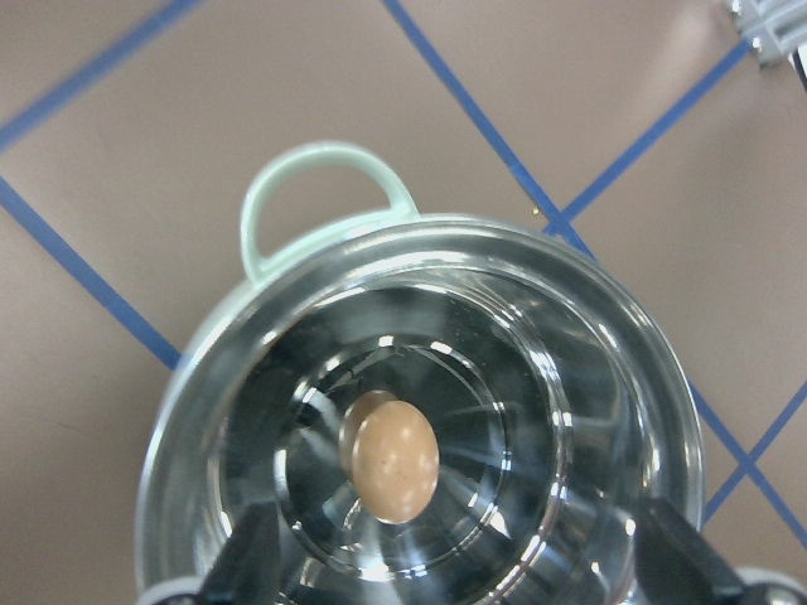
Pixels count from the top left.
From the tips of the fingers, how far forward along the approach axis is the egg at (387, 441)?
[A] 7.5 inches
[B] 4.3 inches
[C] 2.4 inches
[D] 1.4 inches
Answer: [B]
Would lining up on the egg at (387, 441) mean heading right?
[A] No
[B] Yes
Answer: [A]
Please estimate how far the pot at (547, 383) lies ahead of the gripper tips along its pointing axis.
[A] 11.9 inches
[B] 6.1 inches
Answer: [B]
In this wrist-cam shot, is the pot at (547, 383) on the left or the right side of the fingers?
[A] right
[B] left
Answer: [A]
